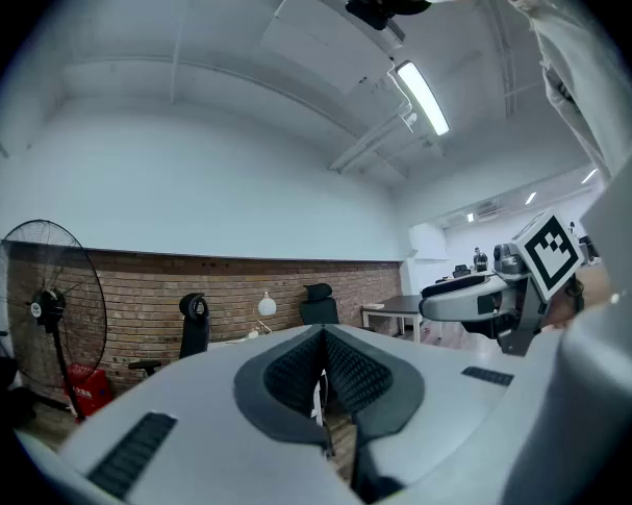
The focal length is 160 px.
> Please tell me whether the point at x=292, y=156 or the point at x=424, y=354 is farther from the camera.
the point at x=292, y=156
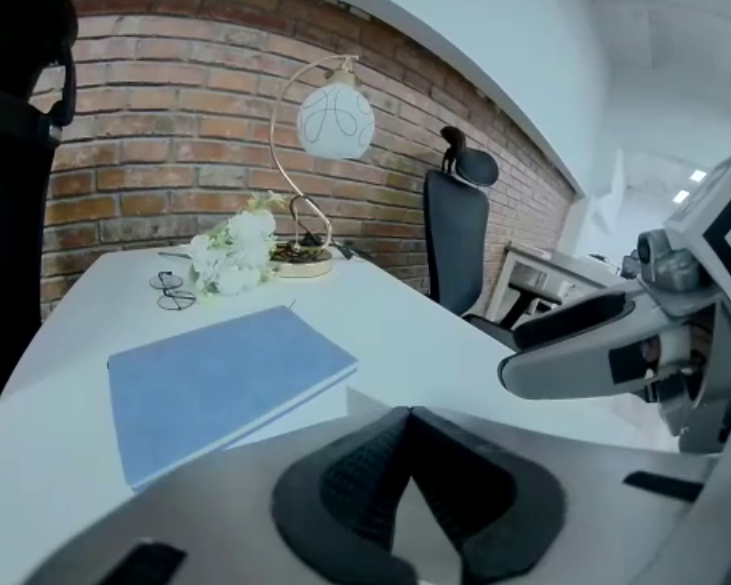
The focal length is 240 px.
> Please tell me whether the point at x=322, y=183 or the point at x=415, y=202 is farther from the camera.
the point at x=415, y=202
